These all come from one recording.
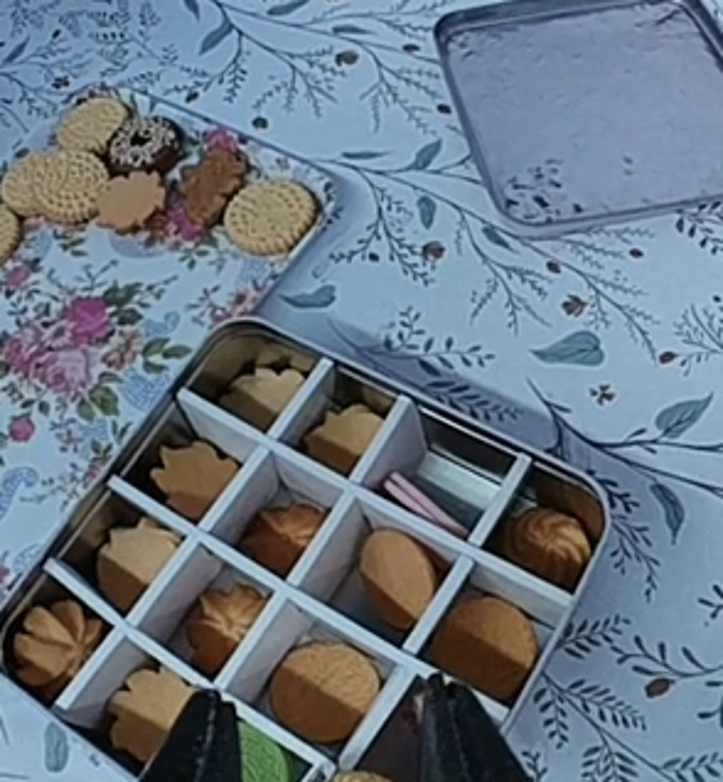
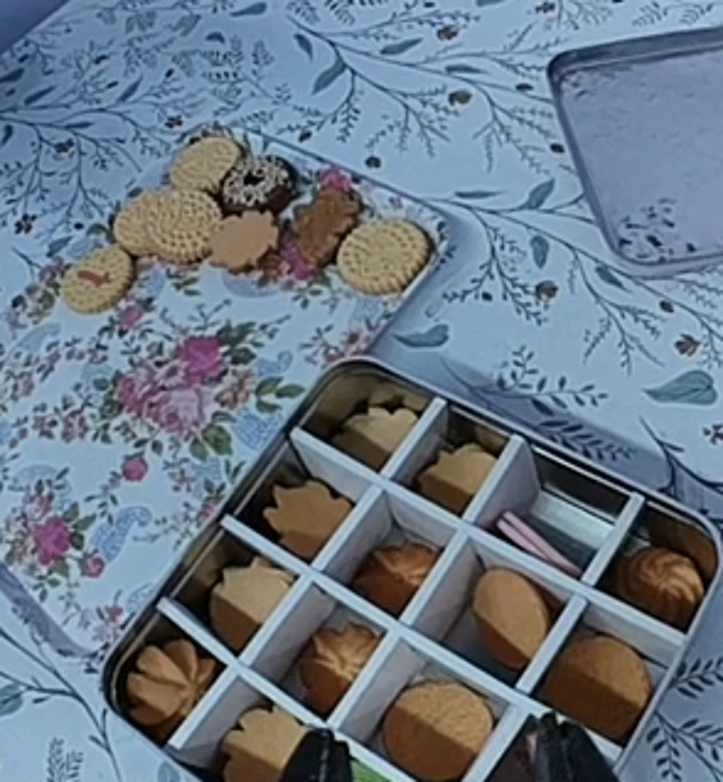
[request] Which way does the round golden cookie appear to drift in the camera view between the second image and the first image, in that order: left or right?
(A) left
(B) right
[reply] (A)
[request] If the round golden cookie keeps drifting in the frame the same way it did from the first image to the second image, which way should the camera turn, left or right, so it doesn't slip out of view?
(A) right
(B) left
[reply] (A)
